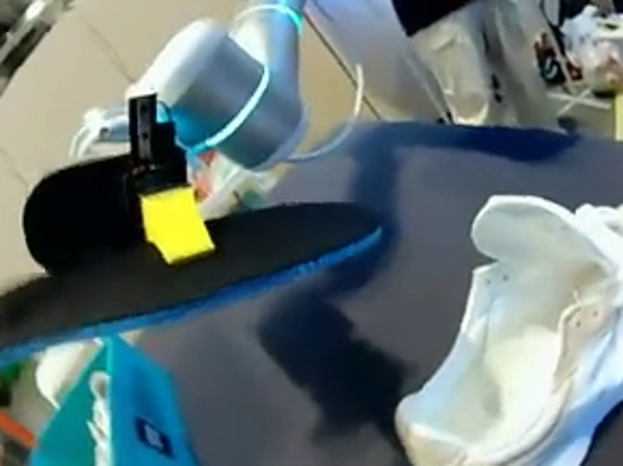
Query: Estimate the distance from the camera to pixel (349, 136). In centimetres, please. A rough figure will do. Digits only.
Result: 103
Query: Which one is closer up, pixel (527, 327) or pixel (538, 462)?
Result: pixel (538, 462)
Query: Between pixel (621, 428) and pixel (458, 61), how much farther out is the latter (centimetres)? A rough figure will do. Digits only.
Result: 111
Query: Please report the distance between the lens and pixel (147, 99). In centimetres, please. A rough figure will do. Digits only.
Result: 24
Query: In this picture, how far from the camera is pixel (512, 46) (centimetres)? A rough figure will do. Digits only.
Result: 136
Query: How far is pixel (458, 61) to pixel (512, 46) (centimetres)? A rough figure will do. Digits only.
Result: 22
Query: How much is the distance from pixel (147, 99) to pixel (538, 462) (centimetres)? A rough figure will do. Digits only.
Result: 31
